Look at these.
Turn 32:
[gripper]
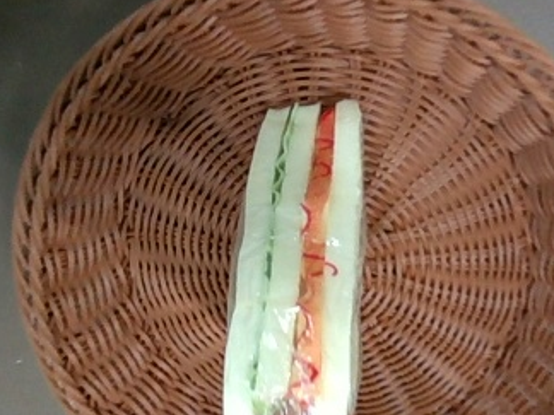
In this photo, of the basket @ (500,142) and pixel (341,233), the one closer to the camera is pixel (341,233).
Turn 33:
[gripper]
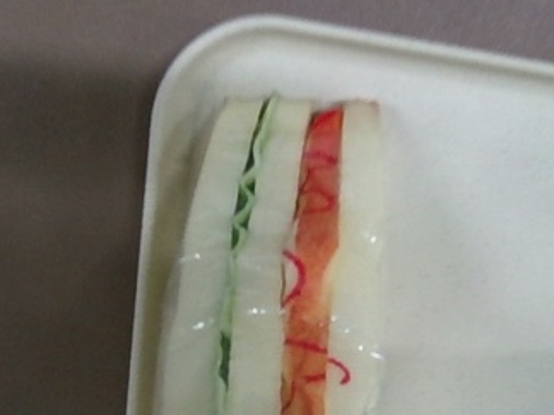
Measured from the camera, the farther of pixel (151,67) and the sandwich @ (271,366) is pixel (151,67).
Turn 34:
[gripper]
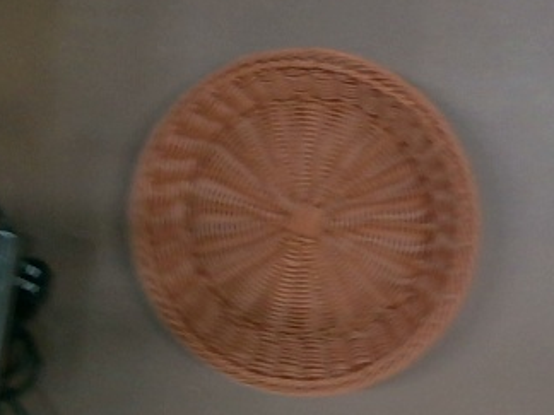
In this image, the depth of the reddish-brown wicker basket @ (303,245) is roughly 23.6 in.
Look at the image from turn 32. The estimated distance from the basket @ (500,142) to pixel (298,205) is 4.4 in.
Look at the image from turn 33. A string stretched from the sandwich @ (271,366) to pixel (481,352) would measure 4.3 in.
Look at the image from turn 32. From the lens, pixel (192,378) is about 15.0 in away.
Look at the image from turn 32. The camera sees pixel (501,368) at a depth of 13.6 in.
